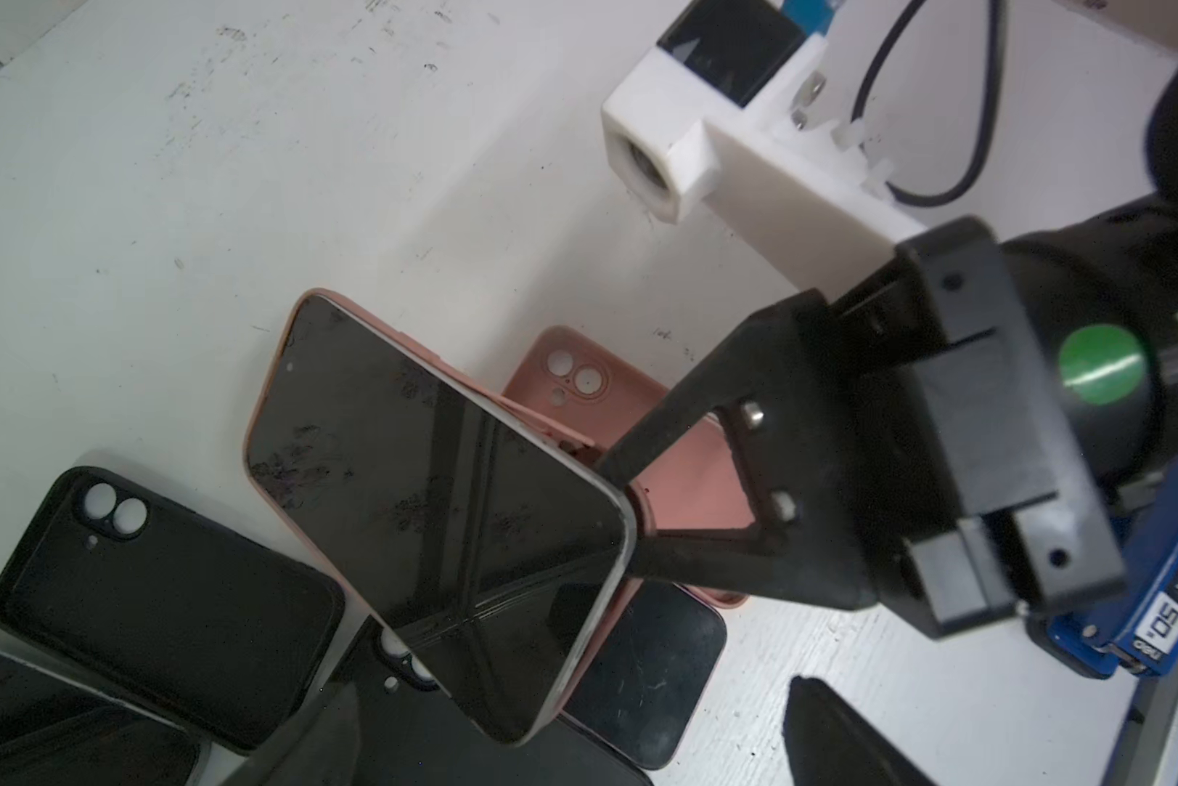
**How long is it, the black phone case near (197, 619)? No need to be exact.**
15cm.

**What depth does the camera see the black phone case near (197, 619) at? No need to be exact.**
23cm.

